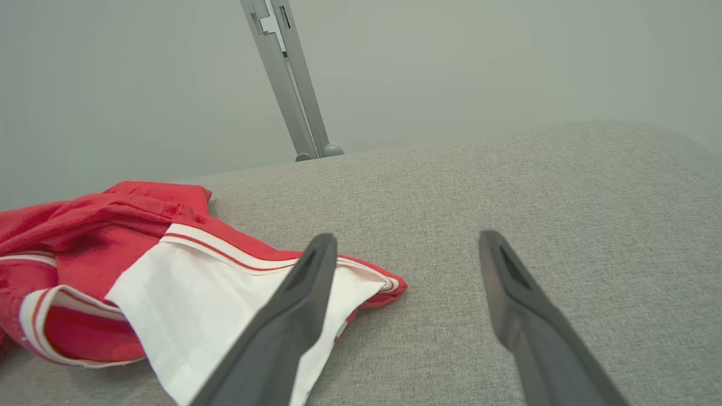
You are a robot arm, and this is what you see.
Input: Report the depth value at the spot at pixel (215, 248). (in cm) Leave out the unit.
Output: 24.7
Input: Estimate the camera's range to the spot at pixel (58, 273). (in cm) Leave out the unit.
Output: 23.4
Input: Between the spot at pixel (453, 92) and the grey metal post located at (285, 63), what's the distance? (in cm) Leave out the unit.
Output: 31.6
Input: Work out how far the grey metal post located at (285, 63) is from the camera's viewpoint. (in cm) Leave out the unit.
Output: 67.9
